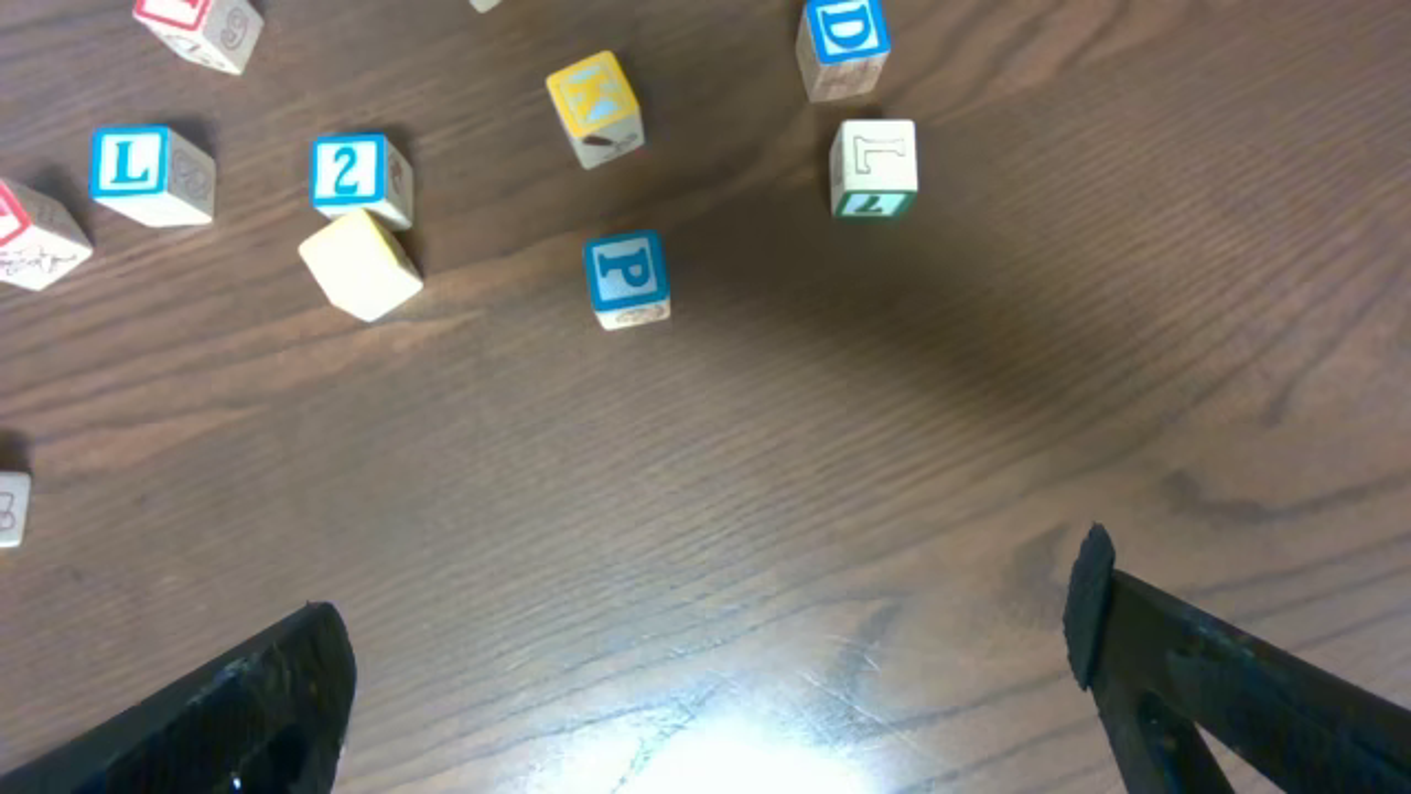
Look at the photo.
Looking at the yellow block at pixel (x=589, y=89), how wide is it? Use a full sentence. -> Measured across, the yellow block at pixel (x=589, y=89) comes to 3.0cm.
